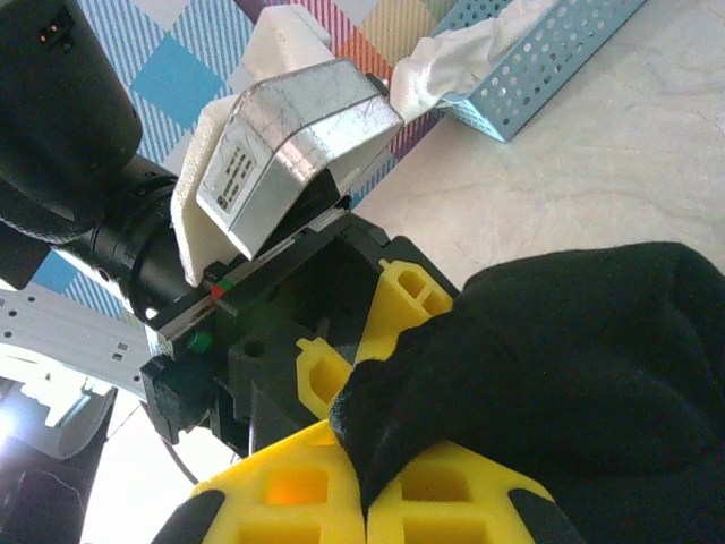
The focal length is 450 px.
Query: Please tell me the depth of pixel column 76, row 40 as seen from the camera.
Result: About 127 millimeters from the camera.
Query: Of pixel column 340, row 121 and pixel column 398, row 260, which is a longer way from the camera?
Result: That would be pixel column 398, row 260.
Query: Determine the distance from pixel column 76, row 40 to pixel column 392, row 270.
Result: Around 119 millimeters.
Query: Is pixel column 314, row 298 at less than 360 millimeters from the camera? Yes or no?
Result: yes
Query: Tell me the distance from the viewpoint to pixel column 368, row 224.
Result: It's roughly 172 millimeters from the lens.
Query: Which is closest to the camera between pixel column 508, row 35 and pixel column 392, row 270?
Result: Pretty sure it's pixel column 392, row 270.
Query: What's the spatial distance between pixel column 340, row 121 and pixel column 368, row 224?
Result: ~72 millimeters
